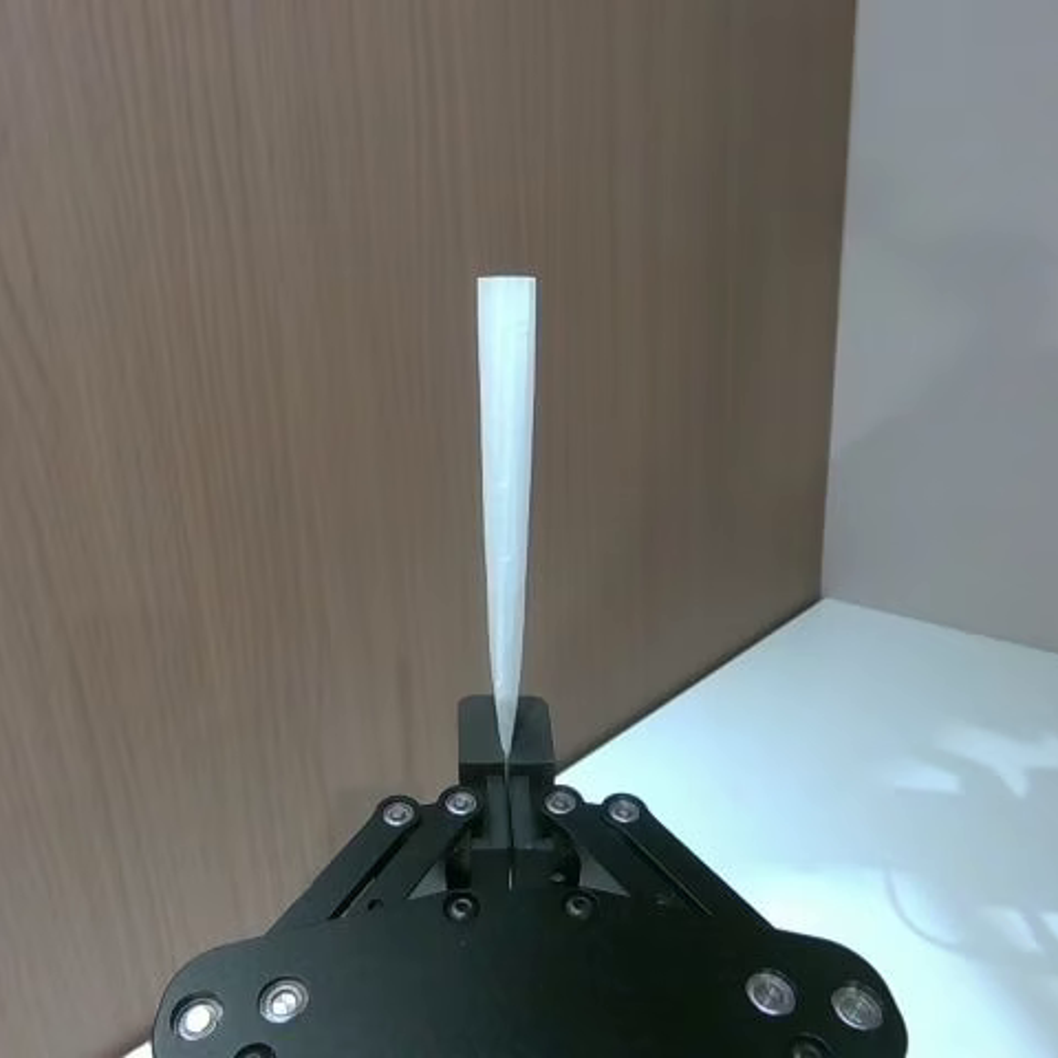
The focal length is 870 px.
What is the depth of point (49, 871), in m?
0.355
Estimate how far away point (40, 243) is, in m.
0.308
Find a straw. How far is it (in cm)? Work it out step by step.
Location: (508, 530)
Endpoints: (506, 276), (506, 796)
Size in the image = 796 - 276 = 520 px
Physical size ≈ 9.3 cm
Distance = focal length × physical size / size in the image = 870 × 9.3 / 520 = 15.6 cm
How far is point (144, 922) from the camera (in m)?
0.391
